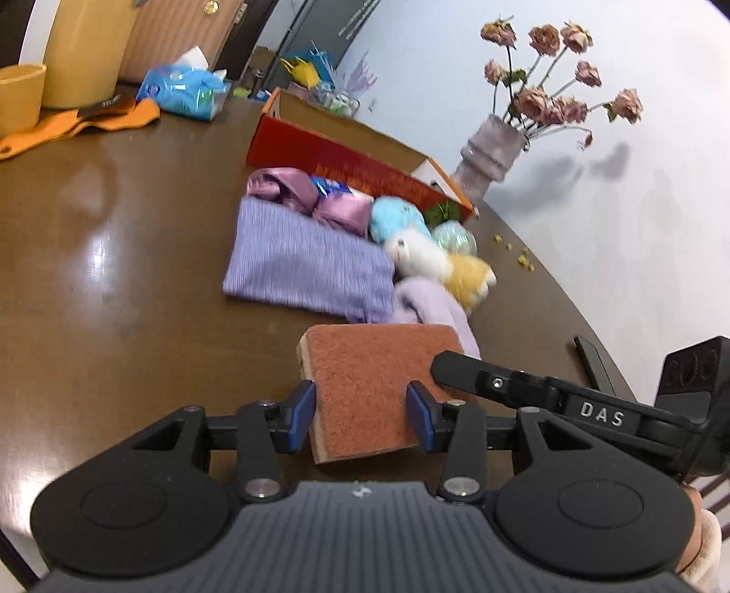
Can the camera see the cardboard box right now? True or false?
True.
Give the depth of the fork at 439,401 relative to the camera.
There isn't a fork in this view.
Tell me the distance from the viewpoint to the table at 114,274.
Approx. 18.0 cm.
